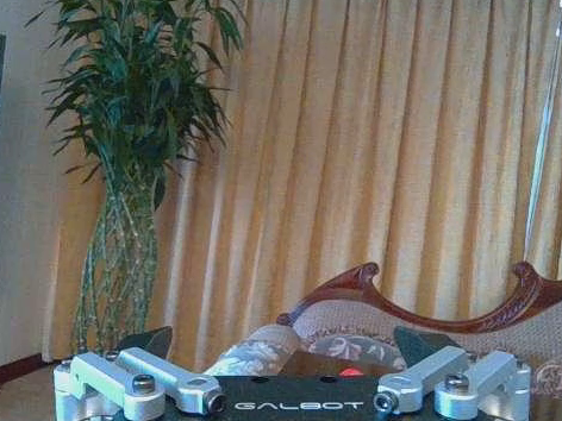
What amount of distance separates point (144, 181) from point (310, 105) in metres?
1.000

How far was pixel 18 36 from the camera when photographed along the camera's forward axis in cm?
226.9

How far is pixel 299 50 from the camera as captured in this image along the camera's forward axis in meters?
2.501

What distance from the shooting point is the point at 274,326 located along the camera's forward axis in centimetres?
184.5

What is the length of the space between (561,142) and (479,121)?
372 millimetres

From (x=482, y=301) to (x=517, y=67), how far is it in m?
1.130

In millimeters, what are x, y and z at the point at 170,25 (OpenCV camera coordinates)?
(-483, -811, 2058)

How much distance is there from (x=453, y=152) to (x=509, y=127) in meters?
0.274

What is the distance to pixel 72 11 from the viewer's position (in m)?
2.065

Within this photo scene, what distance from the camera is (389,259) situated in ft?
7.758

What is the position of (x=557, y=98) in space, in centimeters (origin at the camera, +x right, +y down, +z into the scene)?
(129.5, -52.5, 225.2)

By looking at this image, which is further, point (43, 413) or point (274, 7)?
point (274, 7)

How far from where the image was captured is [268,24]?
2.540 metres

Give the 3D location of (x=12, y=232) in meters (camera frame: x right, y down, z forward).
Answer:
(-1.381, 0.113, 2.339)

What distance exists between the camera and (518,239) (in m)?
2.235

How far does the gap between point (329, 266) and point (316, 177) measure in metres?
0.464

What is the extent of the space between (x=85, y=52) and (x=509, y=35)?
1.948 meters

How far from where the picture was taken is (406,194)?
2353 millimetres

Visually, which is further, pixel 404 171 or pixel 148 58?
pixel 404 171

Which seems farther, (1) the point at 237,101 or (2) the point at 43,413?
(1) the point at 237,101

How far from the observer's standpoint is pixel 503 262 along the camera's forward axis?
7.263ft
